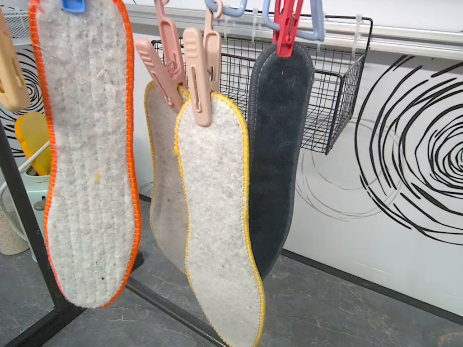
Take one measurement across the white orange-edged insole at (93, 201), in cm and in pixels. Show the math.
Real size ≈ 17.4 cm
Edge pixels: (79, 13), (101, 307)
Size in pixels = √((101 − 79)² + (307 − 13)²) = 295 px
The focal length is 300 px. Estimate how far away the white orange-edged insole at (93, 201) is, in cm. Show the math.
Distance from the camera = focal length × real size ÷ size in pixels = 300 × 17.4 ÷ 295 = 17.7 cm
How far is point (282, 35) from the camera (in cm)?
20.3
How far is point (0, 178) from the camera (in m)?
0.72
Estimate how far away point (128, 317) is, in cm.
50.0
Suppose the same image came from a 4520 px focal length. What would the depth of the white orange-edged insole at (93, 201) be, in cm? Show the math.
Distance from the camera = focal length × real size ÷ size in pixels = 4520 × 17.4 ÷ 295 = 266.6 cm
